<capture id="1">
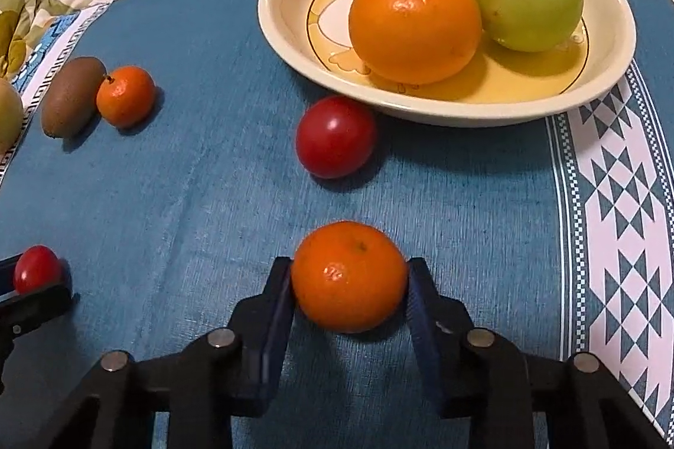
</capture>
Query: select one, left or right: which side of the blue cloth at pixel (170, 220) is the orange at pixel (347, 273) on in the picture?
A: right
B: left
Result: A
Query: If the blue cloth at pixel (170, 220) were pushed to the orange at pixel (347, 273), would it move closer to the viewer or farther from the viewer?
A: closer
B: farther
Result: A
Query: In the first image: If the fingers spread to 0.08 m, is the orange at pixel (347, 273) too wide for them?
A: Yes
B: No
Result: B
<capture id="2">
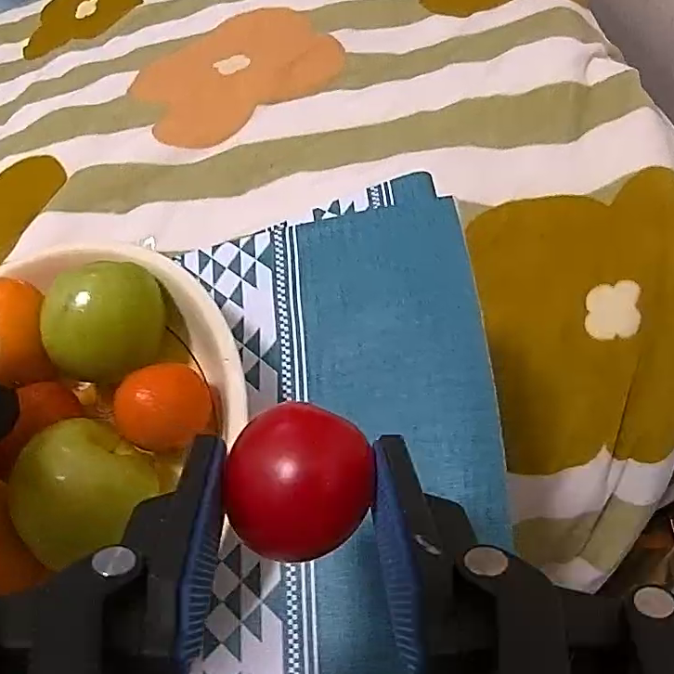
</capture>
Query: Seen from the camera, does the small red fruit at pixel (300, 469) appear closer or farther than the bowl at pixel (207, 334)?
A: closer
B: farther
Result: A
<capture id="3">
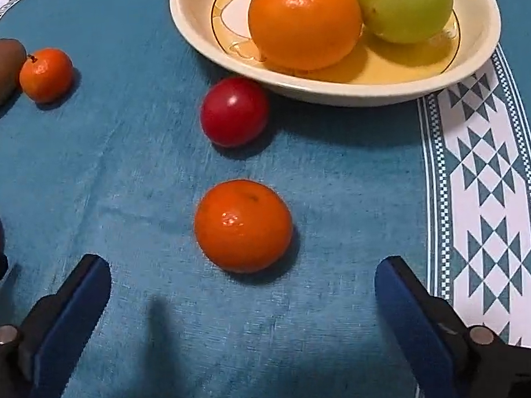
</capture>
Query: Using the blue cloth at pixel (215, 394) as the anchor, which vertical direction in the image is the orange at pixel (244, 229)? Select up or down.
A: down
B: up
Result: B
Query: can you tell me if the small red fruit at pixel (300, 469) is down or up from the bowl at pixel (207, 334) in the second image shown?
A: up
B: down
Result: B
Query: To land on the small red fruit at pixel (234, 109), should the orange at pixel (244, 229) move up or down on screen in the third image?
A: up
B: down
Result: A
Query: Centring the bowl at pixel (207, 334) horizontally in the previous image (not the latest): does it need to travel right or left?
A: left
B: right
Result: B
